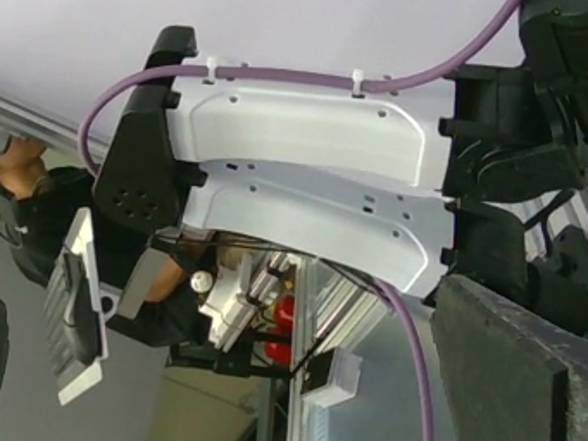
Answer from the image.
Distance between the spot at [4, 436] and the spot at [33, 38] please
(Unit: centimeters) Number only. -> 177.7
Distance between the spot at [118, 178] and the spot at [575, 290] please
(Unit: centimeters) Number only. -> 36.2
Distance between the spot at [569, 393] and the spot at [578, 229] please
(Unit: centimeters) Number only. -> 61.9
